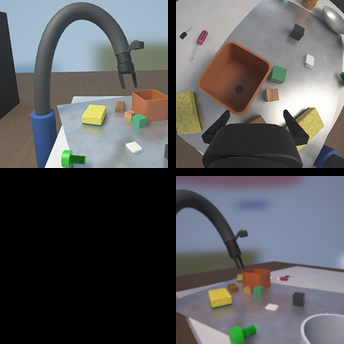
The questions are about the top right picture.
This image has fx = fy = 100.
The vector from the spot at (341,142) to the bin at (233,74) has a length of 182.8 centimeters.
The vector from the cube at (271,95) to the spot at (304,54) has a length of 17.8 centimeters.
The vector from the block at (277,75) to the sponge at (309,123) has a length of 14.0 centimeters.
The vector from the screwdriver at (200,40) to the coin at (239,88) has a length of 17.5 centimeters.
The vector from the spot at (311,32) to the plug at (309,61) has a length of 14.2 centimeters.
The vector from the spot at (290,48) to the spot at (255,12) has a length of 18.3 centimeters.
